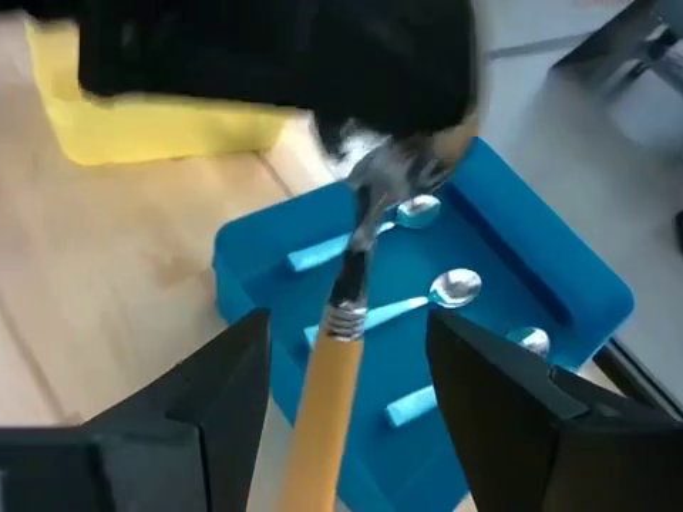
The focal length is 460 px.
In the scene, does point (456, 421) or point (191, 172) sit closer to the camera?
point (456, 421)

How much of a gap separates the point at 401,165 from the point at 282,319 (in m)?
0.23

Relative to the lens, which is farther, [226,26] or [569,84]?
[569,84]

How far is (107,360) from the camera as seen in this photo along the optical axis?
262 millimetres

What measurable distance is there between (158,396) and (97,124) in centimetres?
29.6

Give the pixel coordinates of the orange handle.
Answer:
[332, 384]

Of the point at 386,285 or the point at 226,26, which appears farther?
the point at 386,285

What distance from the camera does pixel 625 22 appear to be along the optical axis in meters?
2.41

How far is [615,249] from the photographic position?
1912mm

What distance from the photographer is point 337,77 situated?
3.93 inches

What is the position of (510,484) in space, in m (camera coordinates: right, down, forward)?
(0.027, 0.036, 0.075)

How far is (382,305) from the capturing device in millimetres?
347

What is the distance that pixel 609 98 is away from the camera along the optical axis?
265.9cm

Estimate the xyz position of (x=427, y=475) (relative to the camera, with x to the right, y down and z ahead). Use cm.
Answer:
(5.0, 12.9, 27.6)

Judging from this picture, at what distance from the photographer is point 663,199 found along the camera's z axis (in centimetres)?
224.2

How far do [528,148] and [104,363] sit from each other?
2165 mm

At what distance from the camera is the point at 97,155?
32.3cm

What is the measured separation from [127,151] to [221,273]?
144 mm
